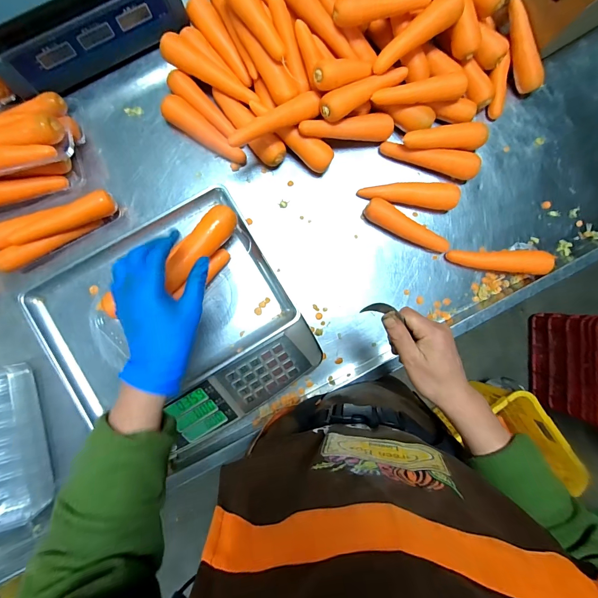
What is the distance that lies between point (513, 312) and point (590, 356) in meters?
0.32

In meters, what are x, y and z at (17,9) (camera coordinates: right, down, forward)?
(-0.425, -0.438, 0.450)

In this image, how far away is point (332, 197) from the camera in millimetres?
617

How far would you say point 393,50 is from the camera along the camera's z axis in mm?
519

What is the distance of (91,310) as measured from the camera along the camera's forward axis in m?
0.47

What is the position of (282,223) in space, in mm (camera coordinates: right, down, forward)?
(-33, -148, 600)

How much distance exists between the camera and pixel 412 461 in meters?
0.32

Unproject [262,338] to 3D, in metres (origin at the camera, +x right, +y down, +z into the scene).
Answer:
(-0.055, 0.056, 0.485)

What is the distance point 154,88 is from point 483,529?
0.79 metres

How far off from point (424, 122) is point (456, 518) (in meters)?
0.61

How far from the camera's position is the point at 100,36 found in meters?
0.51

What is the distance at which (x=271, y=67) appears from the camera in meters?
0.52

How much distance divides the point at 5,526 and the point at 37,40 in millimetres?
773

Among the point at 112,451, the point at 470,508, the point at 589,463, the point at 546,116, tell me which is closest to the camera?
the point at 470,508

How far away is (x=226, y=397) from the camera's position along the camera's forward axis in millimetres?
536

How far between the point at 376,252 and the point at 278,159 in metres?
0.26

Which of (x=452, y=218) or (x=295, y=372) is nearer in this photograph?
(x=295, y=372)

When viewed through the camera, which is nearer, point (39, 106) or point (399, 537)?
point (399, 537)

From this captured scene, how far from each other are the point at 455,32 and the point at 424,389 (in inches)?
24.79

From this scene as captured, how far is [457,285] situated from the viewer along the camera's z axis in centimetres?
62.4

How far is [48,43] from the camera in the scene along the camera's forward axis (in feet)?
1.61

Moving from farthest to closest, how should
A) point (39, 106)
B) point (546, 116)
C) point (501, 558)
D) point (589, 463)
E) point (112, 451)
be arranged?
point (589, 463) > point (546, 116) > point (39, 106) > point (112, 451) > point (501, 558)

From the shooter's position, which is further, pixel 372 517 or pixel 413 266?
pixel 413 266
